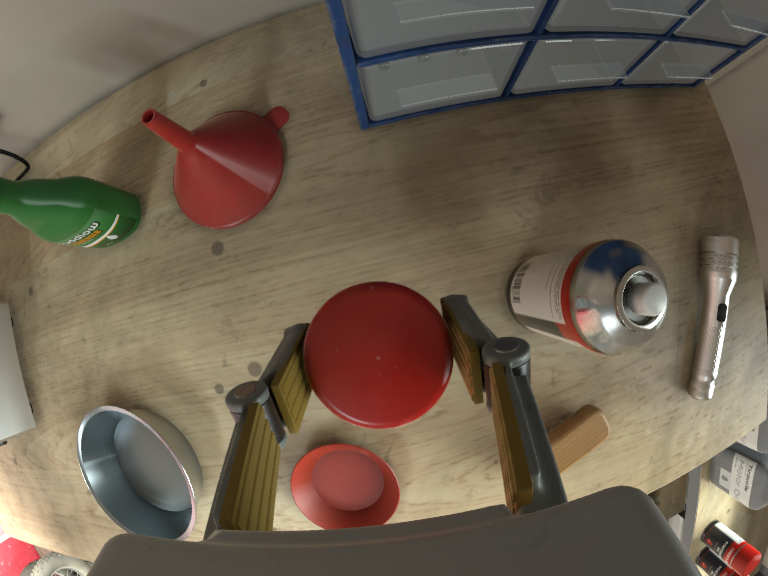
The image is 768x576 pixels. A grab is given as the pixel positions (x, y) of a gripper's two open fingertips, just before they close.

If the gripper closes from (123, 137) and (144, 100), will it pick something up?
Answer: No

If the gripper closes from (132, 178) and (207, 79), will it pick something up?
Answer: Yes

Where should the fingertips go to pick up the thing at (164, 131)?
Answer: [[166, 155], [188, 114]]

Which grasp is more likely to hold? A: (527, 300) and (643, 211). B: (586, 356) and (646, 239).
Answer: B

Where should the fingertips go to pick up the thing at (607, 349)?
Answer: [[555, 346], [666, 251]]

